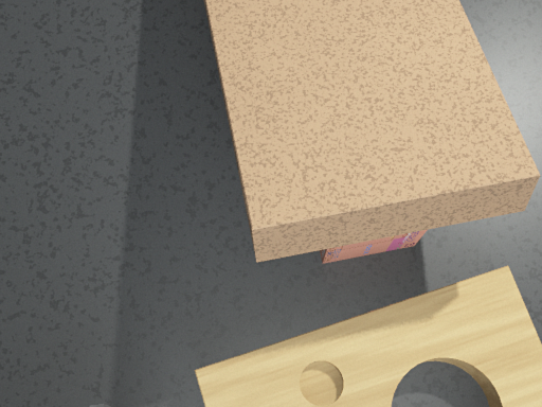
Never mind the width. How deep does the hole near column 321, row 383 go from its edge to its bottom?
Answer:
Roughly 0.005 m
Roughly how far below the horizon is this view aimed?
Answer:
Roughly 74 deg
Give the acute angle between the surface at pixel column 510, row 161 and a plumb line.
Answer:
Roughly 74 deg
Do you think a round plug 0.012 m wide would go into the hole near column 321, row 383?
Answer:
Yep
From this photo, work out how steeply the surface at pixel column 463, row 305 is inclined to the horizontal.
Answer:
Roughly 0 deg
